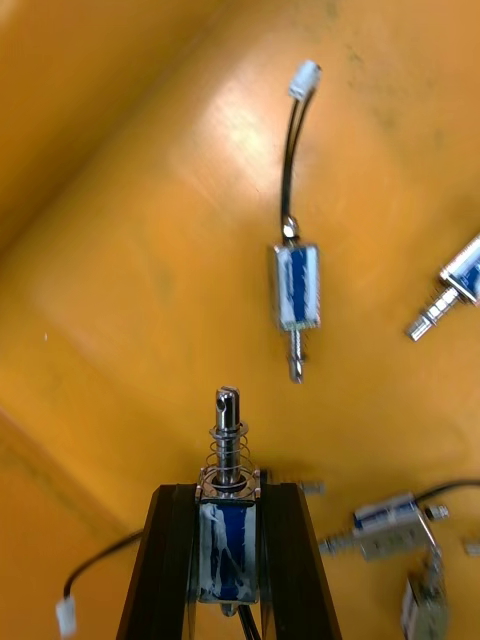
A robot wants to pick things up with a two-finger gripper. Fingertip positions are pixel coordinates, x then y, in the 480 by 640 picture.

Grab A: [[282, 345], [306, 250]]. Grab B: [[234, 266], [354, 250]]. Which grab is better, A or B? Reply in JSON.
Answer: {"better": "B", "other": "too_narrow"}

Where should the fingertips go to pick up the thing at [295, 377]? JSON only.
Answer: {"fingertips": [[244, 299], [344, 299]]}

